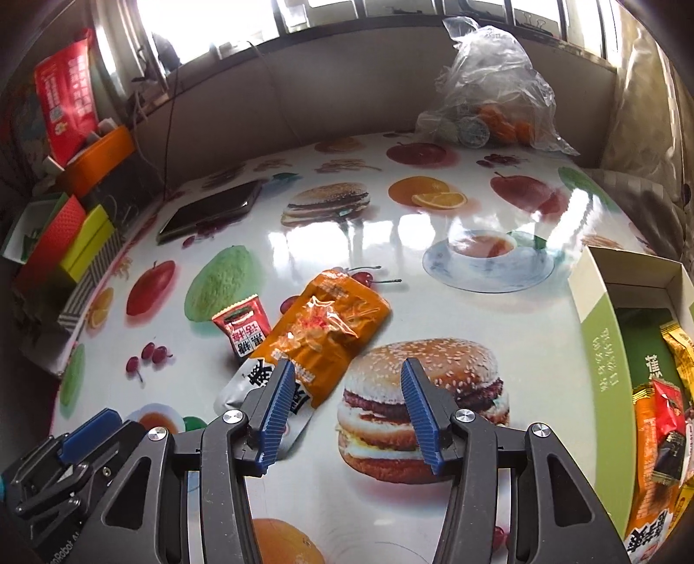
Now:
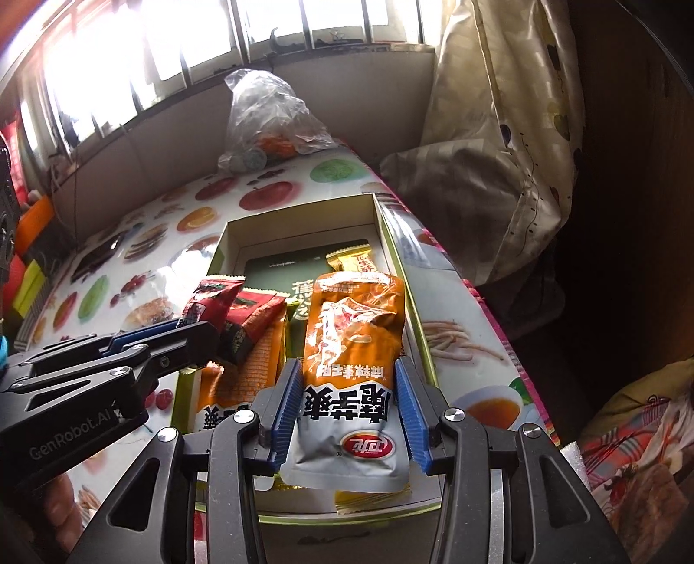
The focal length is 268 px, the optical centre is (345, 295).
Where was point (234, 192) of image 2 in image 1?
[465, 170]
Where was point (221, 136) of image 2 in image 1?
[403, 89]
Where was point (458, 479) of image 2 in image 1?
on the gripper
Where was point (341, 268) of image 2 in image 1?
[675, 347]
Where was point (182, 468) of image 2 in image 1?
on the gripper
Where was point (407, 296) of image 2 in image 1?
out of view
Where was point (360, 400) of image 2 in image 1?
out of view
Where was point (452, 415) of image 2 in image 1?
on the gripper
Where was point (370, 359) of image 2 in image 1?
out of view
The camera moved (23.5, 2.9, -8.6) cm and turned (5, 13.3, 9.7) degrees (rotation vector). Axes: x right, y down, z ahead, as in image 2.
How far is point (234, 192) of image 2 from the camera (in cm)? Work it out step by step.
In image 1: (465, 170)
Lens distortion: too large to triangulate
Depth by eye: about 38.9 cm
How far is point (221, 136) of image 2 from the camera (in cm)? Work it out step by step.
In image 1: (403, 89)
Lens distortion: too large to triangulate
Depth by eye: about 47.5 cm
